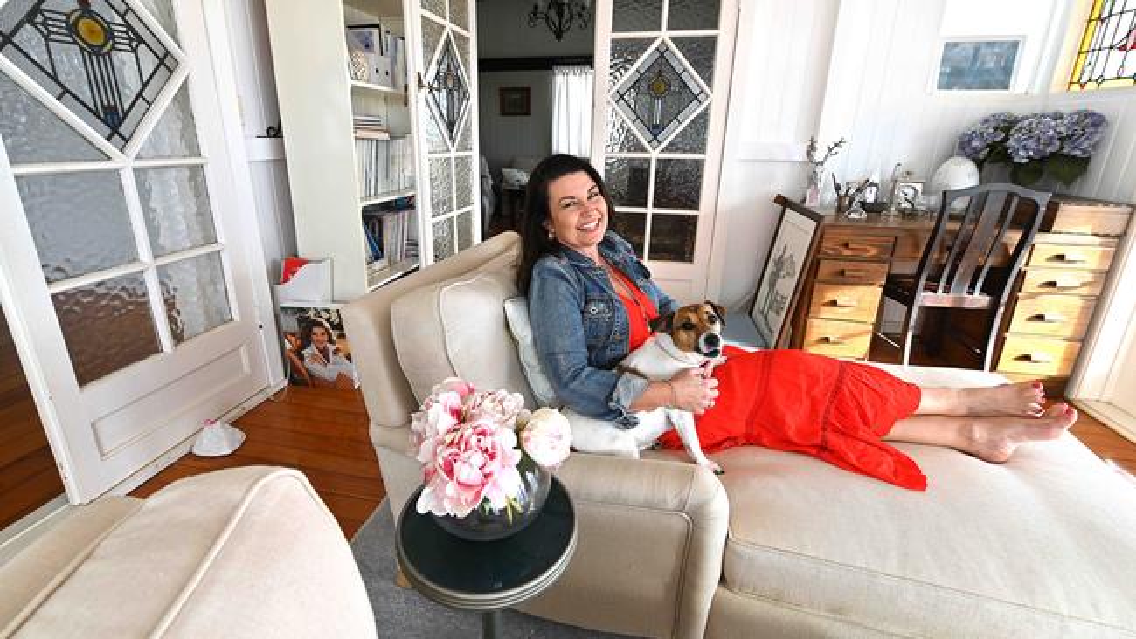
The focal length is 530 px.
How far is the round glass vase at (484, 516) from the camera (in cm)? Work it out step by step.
Opposite edges: (457, 537), (550, 472)
True size ≈ 17.4 cm
Size in pixels = √((550 − 457)² + (537 − 472)²) = 113 px
Distance from the camera = focal length × true size / size in pixels = 530 × 17.4 / 113 = 81.6 cm
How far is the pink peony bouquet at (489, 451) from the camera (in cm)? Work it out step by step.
Opposite edges: (414, 449), (570, 449)
True size ≈ 22.5 cm
Size in pixels = 570 − 414 = 156 px
Distance from the camera = focal length × true size / size in pixels = 530 × 22.5 / 156 = 76.4 cm
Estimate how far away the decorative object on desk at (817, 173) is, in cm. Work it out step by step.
Opposite edges: (840, 137), (808, 206)
True size ≈ 38.8 cm
Size in pixels = √((840 − 808)² + (206 − 137)²) = 76 px
Distance from the camera = focal length × true size / size in pixels = 530 × 38.8 / 76 = 270.6 cm
